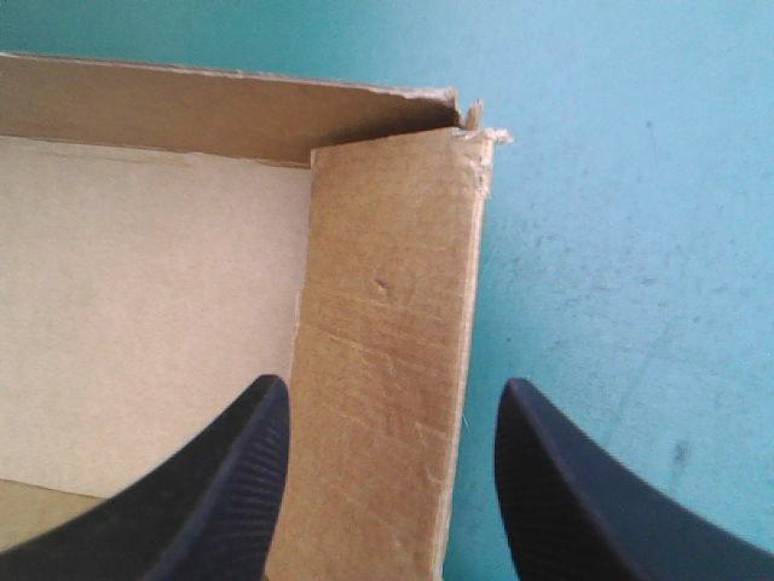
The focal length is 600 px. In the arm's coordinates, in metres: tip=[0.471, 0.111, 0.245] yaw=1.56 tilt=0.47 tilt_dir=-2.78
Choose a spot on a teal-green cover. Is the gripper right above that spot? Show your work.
Teal-green cover: pixel (629, 218)
Going straight down, the gripper lands at: (448, 356)
Error right in the picture: about 0.081 m
Error up in the picture: about 0.065 m
Picture right, in the arm's axes = (cos(yaw), sin(yaw)) = (cos(1.56), sin(1.56)) = (0.011, 1.000)
Picture up, in the arm's axes = (-sin(yaw), cos(yaw)) = (-1.000, 0.011)
Move = error right * picture right + error up * picture up = 0.081 * (0.011, 1.000) + 0.065 * (-1.000, 0.011) = (-0.064, 0.082) m
Goal = tip + move = (0.471, 0.111) + (-0.064, 0.082) = (0.407, 0.193) m
Length of the move = sqrt((-0.064)^2 + 0.082^2) = 0.104 m
Lined up (within 0.02 m)? 0.104 >= 0.02, so no
